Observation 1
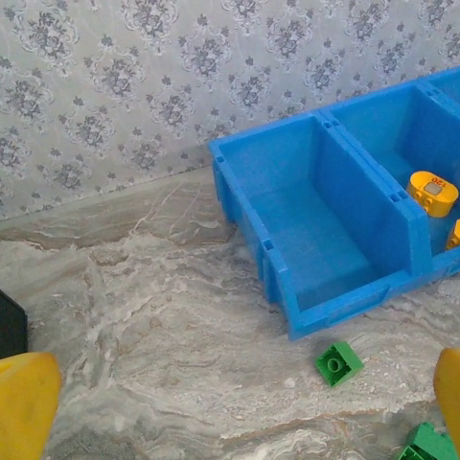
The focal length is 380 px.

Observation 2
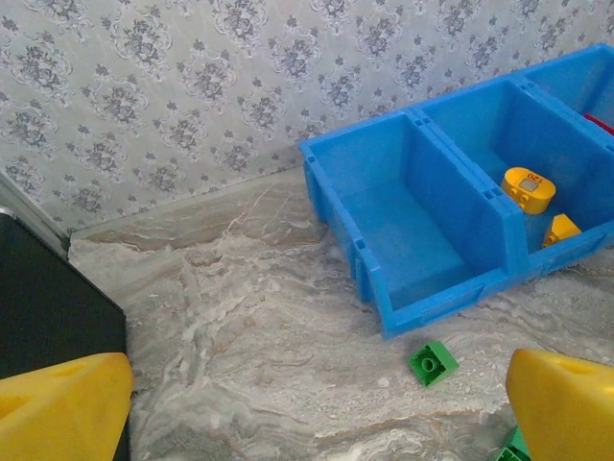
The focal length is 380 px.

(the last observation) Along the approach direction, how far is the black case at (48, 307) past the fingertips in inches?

7.2 inches

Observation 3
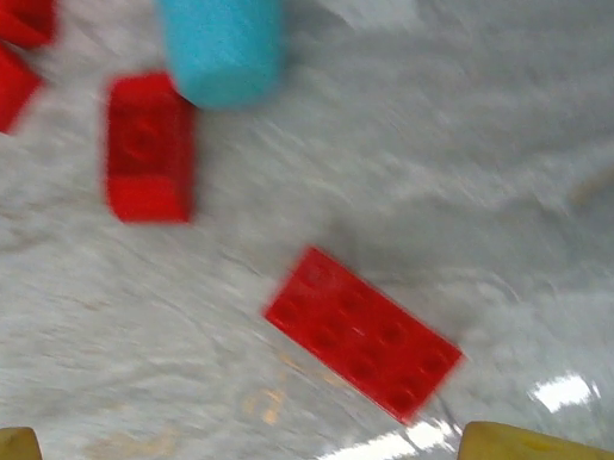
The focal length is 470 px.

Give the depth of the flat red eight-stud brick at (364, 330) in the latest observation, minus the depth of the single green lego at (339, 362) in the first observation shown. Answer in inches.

-8.5 inches

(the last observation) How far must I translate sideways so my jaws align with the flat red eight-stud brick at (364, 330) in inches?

1.5 inches to the right

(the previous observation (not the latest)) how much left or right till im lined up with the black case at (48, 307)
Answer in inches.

8.9 inches to the left

